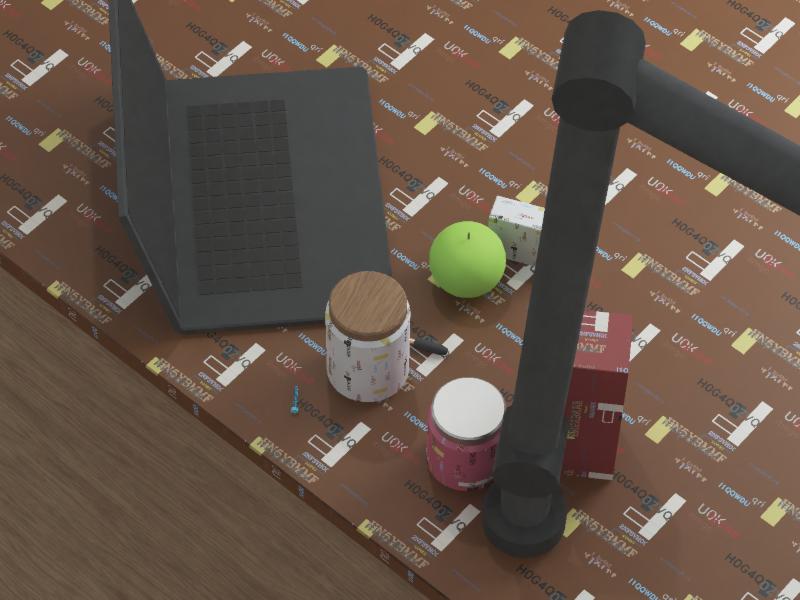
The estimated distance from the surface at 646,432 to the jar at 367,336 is 0.32 metres.
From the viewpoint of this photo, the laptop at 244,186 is 2.87 metres away.
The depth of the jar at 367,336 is 2.62 metres.
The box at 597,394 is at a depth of 2.55 metres.
